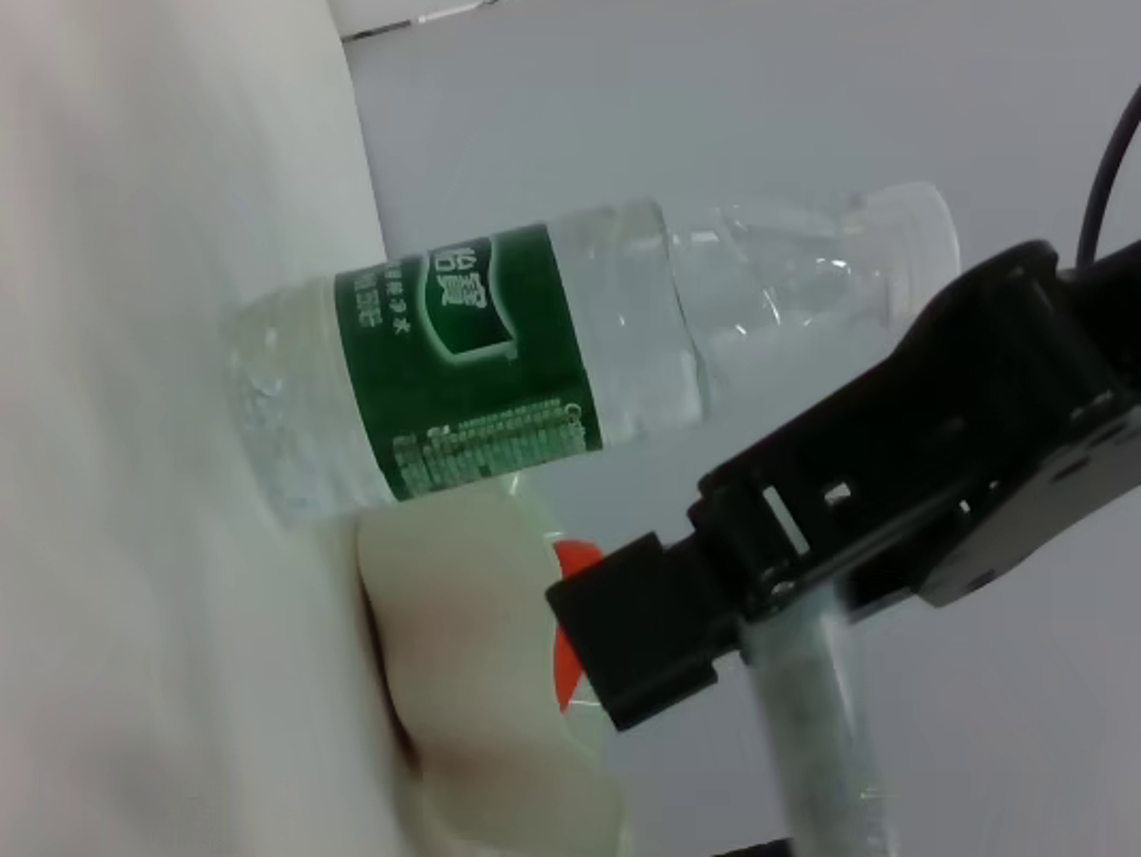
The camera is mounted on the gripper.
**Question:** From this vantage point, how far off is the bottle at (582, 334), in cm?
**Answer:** 30.4 centimetres

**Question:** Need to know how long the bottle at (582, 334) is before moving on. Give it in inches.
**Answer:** 6.9 inches

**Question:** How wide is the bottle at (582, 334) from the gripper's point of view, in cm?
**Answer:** 5.7 centimetres

